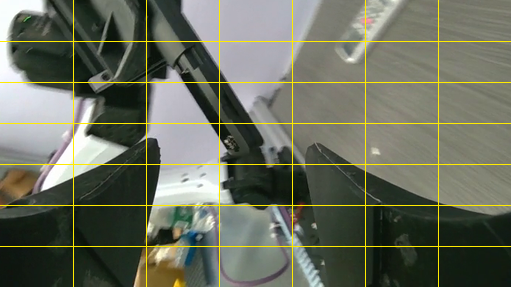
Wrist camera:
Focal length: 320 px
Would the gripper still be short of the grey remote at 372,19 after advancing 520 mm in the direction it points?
no

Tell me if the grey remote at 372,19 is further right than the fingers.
yes

